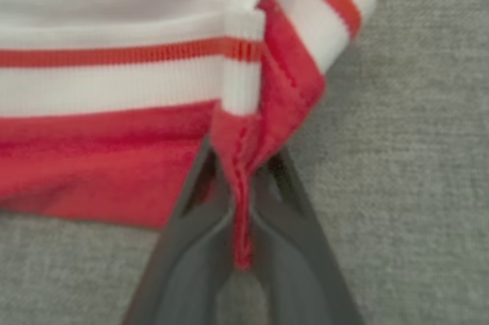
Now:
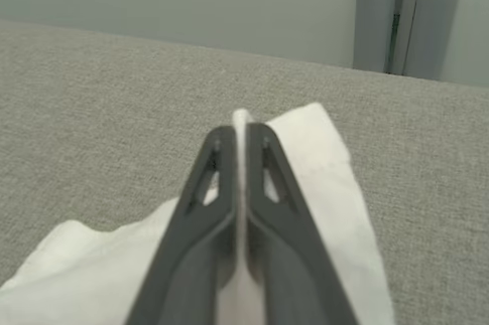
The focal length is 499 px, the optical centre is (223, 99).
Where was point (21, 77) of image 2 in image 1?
out of view
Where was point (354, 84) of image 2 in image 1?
out of view
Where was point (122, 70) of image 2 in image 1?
out of view
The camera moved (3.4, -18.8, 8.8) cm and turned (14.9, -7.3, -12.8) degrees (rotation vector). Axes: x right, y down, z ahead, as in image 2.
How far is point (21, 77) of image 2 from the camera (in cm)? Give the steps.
Same point in image 1: out of view, so can't triangulate
Depth by eye: about 27.9 cm
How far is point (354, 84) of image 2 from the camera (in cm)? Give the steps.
Same point in image 1: out of view, so can't triangulate
Depth by eye: about 24.9 cm
